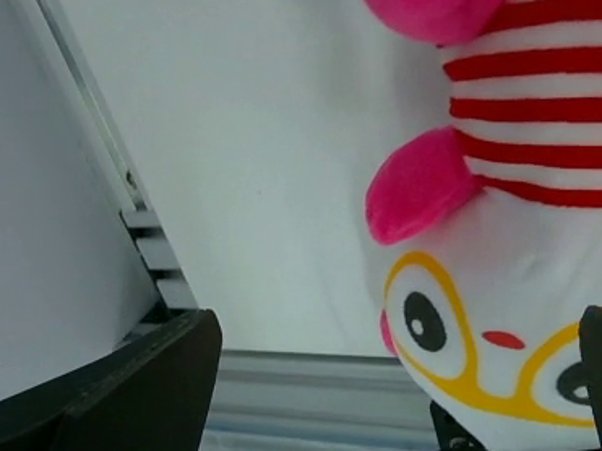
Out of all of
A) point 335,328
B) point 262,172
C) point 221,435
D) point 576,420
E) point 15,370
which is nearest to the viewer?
point 576,420

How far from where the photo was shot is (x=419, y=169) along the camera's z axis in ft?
0.641

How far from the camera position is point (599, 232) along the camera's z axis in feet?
0.556

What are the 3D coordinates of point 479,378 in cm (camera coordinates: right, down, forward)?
(5.8, 5.0, 19.9)

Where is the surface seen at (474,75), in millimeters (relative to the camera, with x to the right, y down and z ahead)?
(49, -43, 176)

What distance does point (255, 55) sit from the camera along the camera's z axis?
266 mm

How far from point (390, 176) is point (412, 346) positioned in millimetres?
63

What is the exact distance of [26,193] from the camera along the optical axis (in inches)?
14.53

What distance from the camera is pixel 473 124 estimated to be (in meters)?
0.184

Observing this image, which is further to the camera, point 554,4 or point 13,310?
point 13,310

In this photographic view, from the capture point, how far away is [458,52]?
0.180 metres

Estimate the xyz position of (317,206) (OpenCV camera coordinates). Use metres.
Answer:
(0.008, -0.009, 0.295)

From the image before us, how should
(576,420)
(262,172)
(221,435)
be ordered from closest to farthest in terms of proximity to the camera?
(576,420)
(262,172)
(221,435)

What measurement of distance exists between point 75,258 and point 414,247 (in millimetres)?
252

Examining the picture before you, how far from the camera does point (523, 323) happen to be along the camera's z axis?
0.591 ft

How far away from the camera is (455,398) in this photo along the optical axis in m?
0.213

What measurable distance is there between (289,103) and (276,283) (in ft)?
0.335

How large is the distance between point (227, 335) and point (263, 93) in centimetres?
15.6

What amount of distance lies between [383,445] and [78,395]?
299 mm

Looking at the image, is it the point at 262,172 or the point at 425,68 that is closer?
the point at 425,68

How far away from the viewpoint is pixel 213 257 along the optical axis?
34.1 centimetres

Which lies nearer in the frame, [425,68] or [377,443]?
[425,68]

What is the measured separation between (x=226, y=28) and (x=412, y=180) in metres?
0.115
